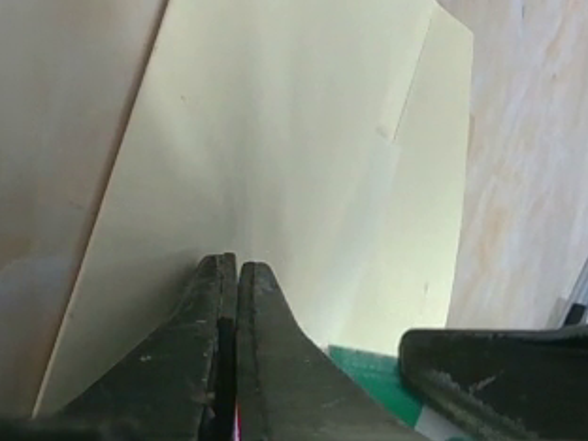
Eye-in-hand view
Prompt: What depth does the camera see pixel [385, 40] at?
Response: It's about 7.7 inches away.

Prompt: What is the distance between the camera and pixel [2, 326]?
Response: It's about 4.3 inches away.

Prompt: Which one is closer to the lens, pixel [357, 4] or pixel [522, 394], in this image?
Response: Should be pixel [522, 394].

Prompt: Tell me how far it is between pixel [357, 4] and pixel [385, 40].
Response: Around 0.8 inches, point to point.

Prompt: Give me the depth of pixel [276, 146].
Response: It's 6.3 inches away.

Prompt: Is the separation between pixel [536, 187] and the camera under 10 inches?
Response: no

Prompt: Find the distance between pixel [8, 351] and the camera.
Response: Pixel [8, 351] sits about 4.4 inches away.

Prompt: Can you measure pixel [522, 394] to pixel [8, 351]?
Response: Just about 3.5 inches.

